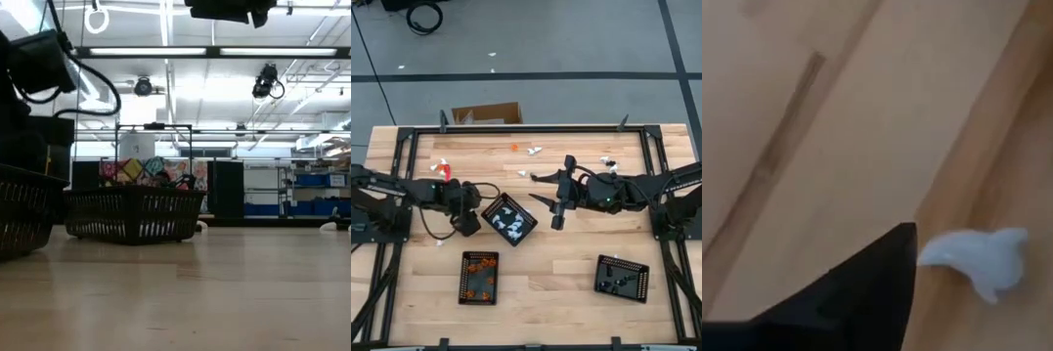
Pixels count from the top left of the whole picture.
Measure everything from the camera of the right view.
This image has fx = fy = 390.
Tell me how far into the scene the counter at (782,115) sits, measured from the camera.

~0.128 meters

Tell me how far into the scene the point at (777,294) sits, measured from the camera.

~0.127 meters

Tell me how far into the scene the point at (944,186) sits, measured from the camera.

~0.118 meters

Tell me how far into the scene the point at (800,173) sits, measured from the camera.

~0.127 meters

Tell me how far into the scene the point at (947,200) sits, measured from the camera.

~0.118 meters

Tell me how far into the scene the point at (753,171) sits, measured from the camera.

~0.130 meters

